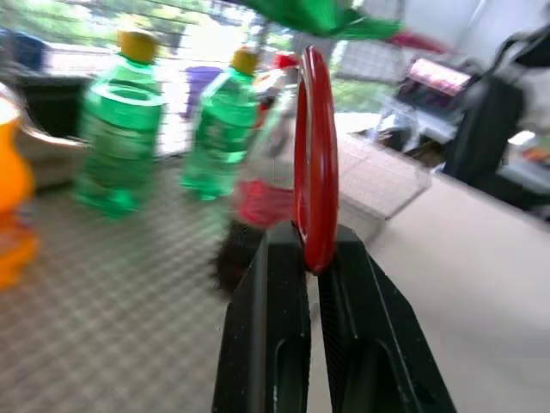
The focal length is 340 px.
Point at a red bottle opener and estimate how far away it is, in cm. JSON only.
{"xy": [315, 164], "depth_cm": 6.6}
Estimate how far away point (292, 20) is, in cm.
15.6
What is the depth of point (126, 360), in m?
0.207
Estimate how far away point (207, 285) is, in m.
0.277
